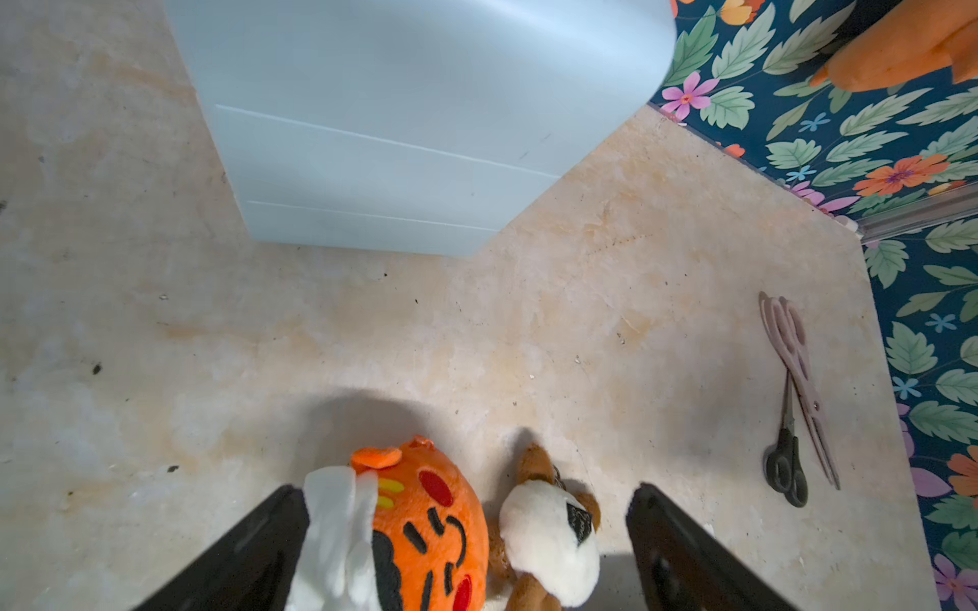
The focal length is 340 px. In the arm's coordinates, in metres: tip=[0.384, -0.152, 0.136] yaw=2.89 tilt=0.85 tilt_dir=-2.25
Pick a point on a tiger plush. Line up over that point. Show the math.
Tiger plush: at (423, 524)
Where the gripper would land: (400, 464)
Error right in the picture ≈ 0.007 m
Error up in the picture ≈ -0.021 m
Picture right, in the arm's axes = (cos(yaw), sin(yaw)) = (cos(2.89), sin(2.89)) = (-0.969, 0.249)
Picture up, in the arm's axes = (-sin(yaw), cos(yaw)) = (-0.249, -0.969)
Move = error right · picture right + error up · picture up = 0.007 · (-0.969, 0.249) + (-0.021) · (-0.249, -0.969) = (-0.002, 0.022) m
New position = tip + move = (0.384, -0.152) + (-0.002, 0.022) = (0.382, -0.130) m
Length of the move = √((-0.002)² + 0.022²) = 0.022 m
Lined up to begin with (within 0.02 m)? 0.022 ≥ 0.02, so no
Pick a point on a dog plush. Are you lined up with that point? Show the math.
Dog plush: at (551, 534)
Where the gripper would land: (400, 464)
Error right in the picture ≈ 0.089 m
Error up in the picture ≈ -0.039 m
Picture right, in the arm's axes = (cos(yaw), sin(yaw)) = (cos(2.89), sin(2.89)) = (-0.969, 0.249)
Picture up, in the arm's axes = (-sin(yaw), cos(yaw)) = (-0.249, -0.969)
Move = error right · picture right + error up · picture up = 0.089 · (-0.969, 0.249) + (-0.039) · (-0.249, -0.969) = (-0.077, 0.060) m
New position = tip + move = (0.384, -0.152) + (-0.077, 0.060) = (0.307, -0.092) m
Length of the move = √((-0.077)² + 0.060²) = 0.098 m
Lined up (within 0.02 m)? 0.098 ≥ 0.02, so no
